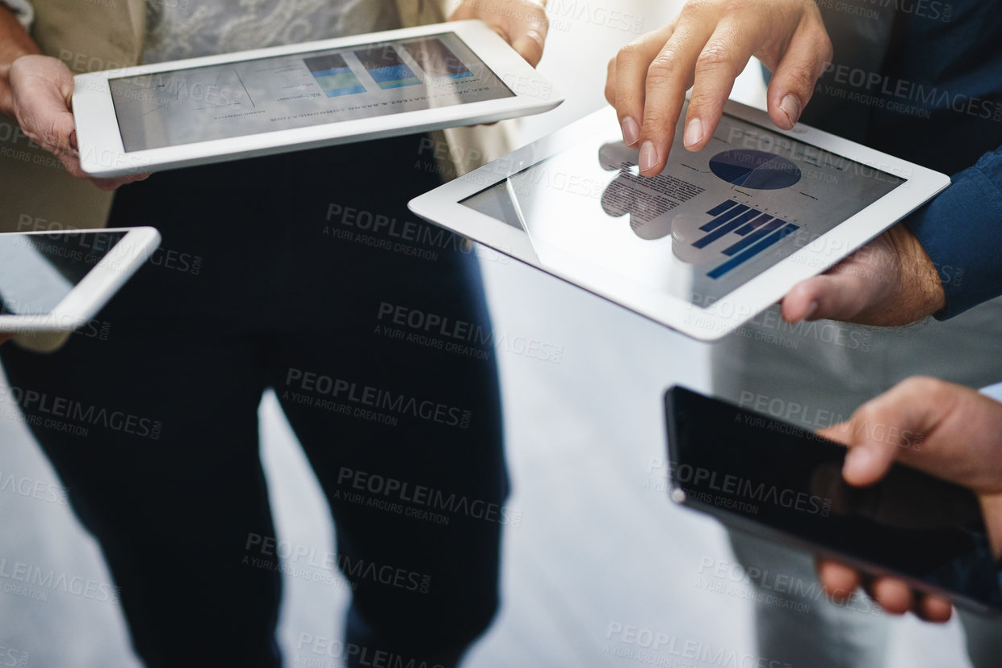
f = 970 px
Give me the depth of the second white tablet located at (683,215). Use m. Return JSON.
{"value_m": 0.488}

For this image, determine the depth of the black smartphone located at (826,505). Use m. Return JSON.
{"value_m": 0.401}

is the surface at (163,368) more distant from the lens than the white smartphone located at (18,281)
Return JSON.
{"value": true}

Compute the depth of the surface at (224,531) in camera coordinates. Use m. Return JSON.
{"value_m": 0.683}

